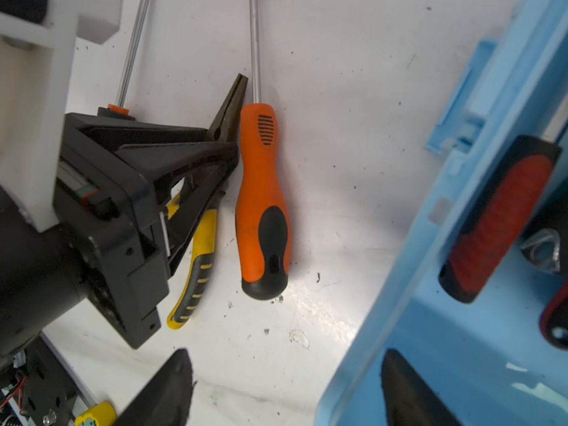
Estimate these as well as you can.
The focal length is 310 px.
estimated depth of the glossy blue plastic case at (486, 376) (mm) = 144
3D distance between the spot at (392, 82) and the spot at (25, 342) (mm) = 188
